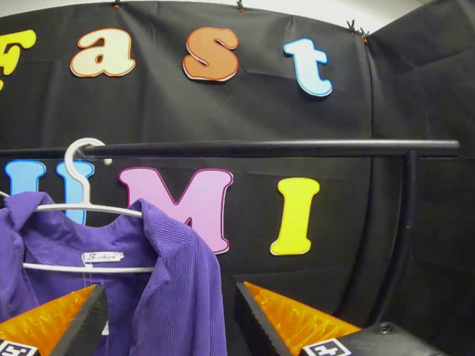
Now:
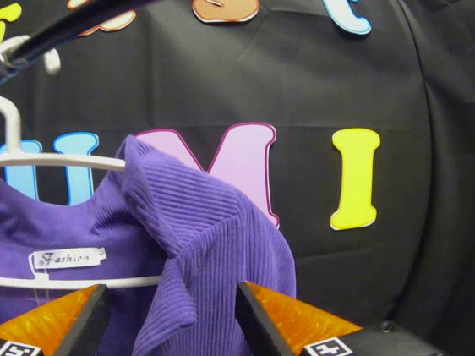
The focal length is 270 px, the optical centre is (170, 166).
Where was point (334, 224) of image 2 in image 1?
[273, 250]
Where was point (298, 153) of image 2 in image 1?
[249, 195]
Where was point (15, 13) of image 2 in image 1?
[30, 41]
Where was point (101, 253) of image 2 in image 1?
[120, 254]
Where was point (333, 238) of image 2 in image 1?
[272, 261]
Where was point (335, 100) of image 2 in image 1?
[286, 153]
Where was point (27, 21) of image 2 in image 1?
[40, 51]
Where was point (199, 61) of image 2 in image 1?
[181, 113]
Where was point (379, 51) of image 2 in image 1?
[334, 111]
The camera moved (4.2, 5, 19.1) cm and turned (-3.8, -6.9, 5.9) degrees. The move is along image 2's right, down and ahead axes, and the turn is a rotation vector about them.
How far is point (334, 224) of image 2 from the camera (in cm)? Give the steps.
In image 1: (273, 250)
Lens distortion: too large to triangulate
Estimated depth ≈ 60.3 cm
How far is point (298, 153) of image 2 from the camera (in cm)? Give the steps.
In image 1: (249, 195)
Lens distortion: too large to triangulate
Estimated depth ≈ 61.6 cm
